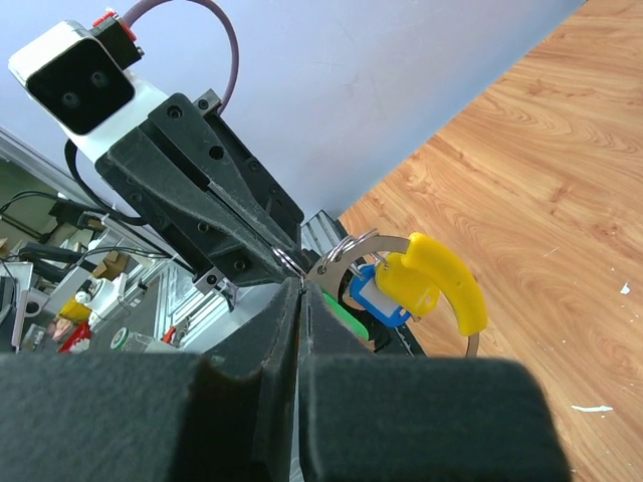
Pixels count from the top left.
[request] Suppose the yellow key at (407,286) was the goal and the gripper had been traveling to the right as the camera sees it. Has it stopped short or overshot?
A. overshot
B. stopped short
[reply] B
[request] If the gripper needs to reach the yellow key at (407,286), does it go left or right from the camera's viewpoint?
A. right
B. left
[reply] A
